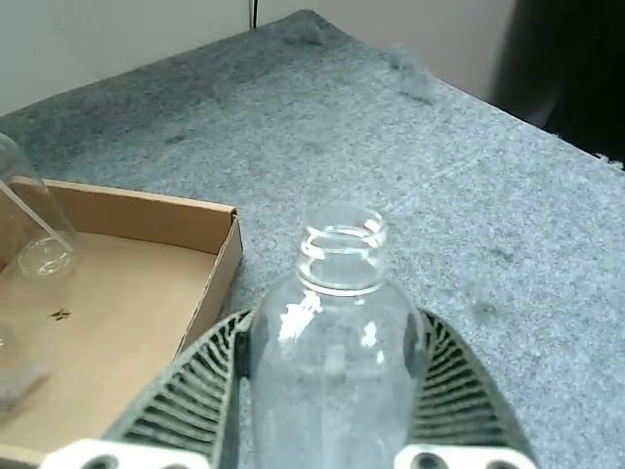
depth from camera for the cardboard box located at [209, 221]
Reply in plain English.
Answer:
Depth: 27.6 cm.
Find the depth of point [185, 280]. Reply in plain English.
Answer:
The camera is 28.9 cm from point [185, 280].
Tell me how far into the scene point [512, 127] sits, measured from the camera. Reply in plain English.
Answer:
41.2 cm.
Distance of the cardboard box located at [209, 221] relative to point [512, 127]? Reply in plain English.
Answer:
About 29.7 cm apart.
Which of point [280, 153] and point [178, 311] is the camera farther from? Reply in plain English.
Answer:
The farther one is point [280, 153].
